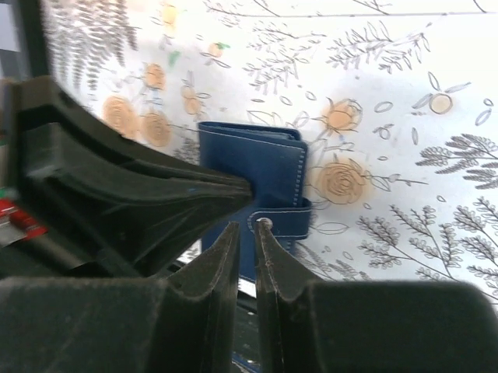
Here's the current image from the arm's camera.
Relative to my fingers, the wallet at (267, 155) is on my right.
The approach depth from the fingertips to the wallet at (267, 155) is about 5.1 cm.
